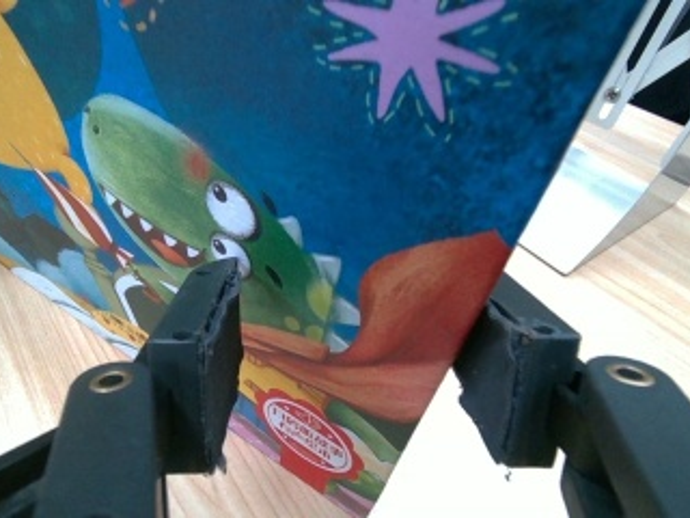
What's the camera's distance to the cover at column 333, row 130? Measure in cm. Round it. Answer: 6
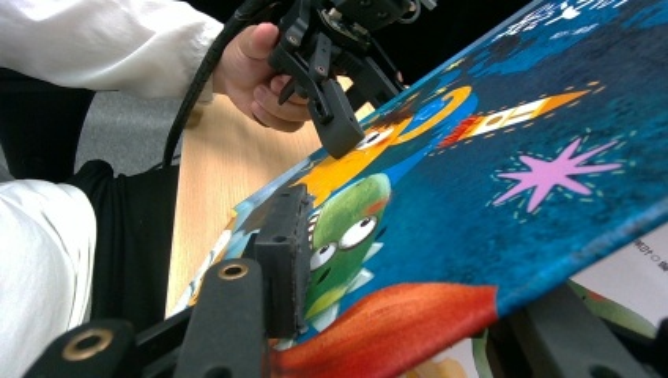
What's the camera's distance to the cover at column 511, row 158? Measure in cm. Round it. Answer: 8
